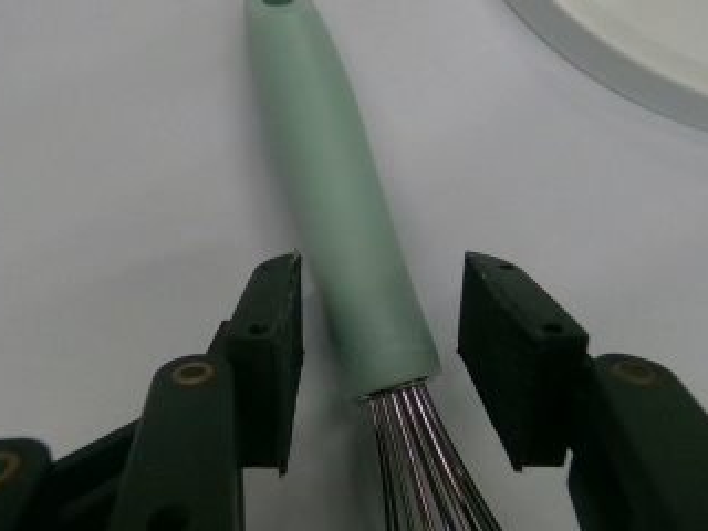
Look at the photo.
how far away is the surface at <308, 350> from the camera in this shot
Measure in centimetres.
12.3 cm.
Let me know the depth of the surface at <213, 29>. Measure in centimetres.
14.5 cm.
Let me know the depth of the surface at <89, 107>. Measure in centimetres.
13.5 cm.
